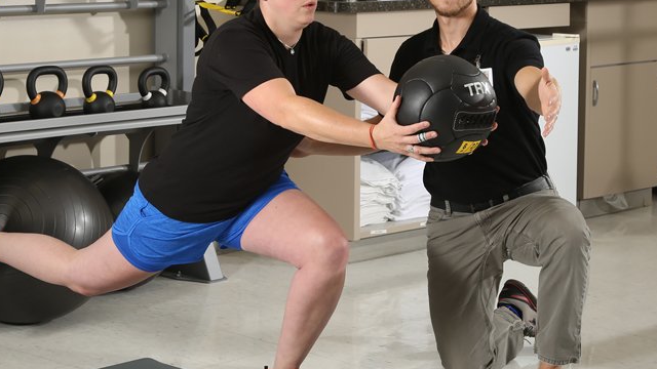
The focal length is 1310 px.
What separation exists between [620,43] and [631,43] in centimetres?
8

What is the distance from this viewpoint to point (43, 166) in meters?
4.23

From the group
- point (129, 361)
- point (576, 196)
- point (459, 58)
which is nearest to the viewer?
point (459, 58)

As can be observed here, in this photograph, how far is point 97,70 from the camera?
4.57 meters

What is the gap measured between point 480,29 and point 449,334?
83cm

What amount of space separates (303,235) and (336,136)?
1.14 ft

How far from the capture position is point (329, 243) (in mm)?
3170

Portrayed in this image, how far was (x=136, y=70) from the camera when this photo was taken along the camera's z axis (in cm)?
501

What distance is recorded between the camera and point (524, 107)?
3377 mm

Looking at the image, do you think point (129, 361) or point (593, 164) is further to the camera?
point (593, 164)

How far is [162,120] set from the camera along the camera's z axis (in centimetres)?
456

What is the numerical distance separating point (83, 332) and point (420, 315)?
43.3 inches

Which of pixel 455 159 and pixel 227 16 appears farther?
pixel 227 16

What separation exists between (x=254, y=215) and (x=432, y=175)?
0.55 m

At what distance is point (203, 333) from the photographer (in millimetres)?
4145

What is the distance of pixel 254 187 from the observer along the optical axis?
3261mm

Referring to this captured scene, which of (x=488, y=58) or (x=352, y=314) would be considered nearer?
(x=488, y=58)

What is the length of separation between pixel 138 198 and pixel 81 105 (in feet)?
4.53

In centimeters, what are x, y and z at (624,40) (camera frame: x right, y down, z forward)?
(136, -66, 596)

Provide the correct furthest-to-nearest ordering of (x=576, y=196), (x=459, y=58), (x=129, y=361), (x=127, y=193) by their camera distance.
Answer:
(x=576, y=196), (x=127, y=193), (x=129, y=361), (x=459, y=58)

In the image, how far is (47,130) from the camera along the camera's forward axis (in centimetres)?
421

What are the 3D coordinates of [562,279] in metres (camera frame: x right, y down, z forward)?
(0.58, 0.23, 3.22)

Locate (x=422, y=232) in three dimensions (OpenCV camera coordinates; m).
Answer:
(0.39, 0.20, 5.37)
